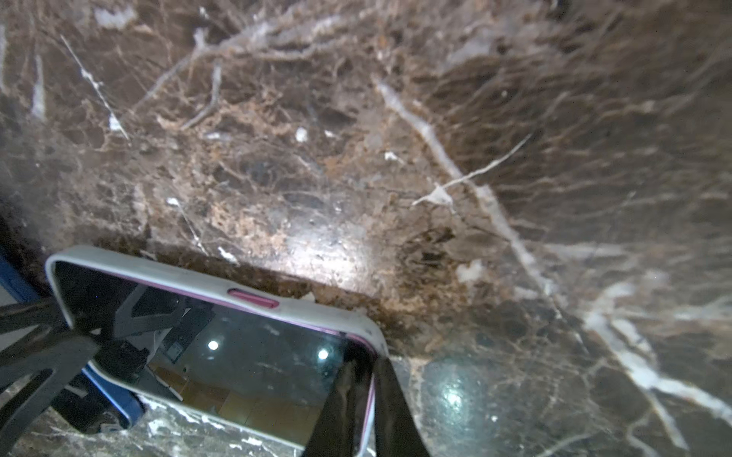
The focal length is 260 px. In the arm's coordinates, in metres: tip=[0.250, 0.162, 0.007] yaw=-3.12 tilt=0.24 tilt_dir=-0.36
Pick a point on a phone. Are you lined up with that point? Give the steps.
Phone: at (230, 351)
Going straight down, the gripper lands at: (364, 368)
Gap right in the image ≈ -0.060 m
Gap up in the image ≈ -0.007 m, ignoring height (the point only appears above the landing spot because of the viewpoint)
Image right, in the arm's axes = (cos(yaw), sin(yaw)) = (cos(-3.12), sin(-3.12)) = (-1.000, -0.022)
Image up, in the arm's axes = (-sin(yaw), cos(yaw)) = (0.022, -1.000)
Move = gap right × image right + gap up × image up = -0.060 × (-1.000, -0.022) + (-0.007) × (0.022, -1.000) = (0.060, 0.008) m
New position = tip + move = (0.250, 0.162) + (0.060, 0.008) = (0.310, 0.170) m
Length of the move = √(0.060² + 0.008²) = 0.061 m
Lined up (within 0.02 m)? 0.061 ≥ 0.02, so no
